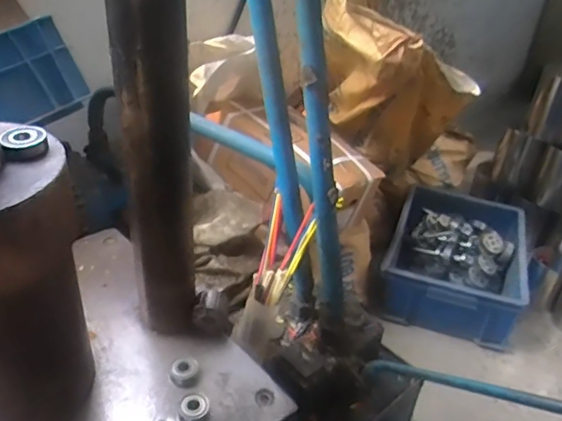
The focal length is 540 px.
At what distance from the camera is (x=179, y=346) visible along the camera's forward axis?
1.914 ft

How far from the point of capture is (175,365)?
1.850 feet

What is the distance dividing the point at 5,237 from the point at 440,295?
0.972 metres

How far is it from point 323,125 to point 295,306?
276mm

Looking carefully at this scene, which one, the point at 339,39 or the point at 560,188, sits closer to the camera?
the point at 339,39

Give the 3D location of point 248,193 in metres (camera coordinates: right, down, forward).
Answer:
(-0.071, -0.038, 1.186)

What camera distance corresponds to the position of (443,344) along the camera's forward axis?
1.169 m

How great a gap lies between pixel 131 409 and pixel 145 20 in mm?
361

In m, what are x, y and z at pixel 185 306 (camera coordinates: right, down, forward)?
(-0.104, 0.105, 0.591)

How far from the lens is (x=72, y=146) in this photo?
0.916m

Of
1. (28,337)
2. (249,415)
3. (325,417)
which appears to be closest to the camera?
(28,337)

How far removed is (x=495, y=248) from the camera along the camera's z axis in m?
1.295

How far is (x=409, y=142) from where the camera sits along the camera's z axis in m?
1.262

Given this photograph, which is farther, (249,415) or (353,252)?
(353,252)

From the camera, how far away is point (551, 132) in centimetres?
131.9

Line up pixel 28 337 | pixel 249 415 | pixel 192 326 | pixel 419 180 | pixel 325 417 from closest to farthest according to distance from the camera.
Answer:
pixel 28 337
pixel 249 415
pixel 192 326
pixel 325 417
pixel 419 180

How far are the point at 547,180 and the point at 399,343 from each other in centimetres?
57.5

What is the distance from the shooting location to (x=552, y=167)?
1346mm

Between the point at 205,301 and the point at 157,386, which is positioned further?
the point at 205,301

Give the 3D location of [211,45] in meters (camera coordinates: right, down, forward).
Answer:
(-0.148, -0.351, 1.147)

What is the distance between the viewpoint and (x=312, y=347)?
71.7 centimetres

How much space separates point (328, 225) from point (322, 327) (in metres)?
0.156

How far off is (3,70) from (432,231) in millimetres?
982
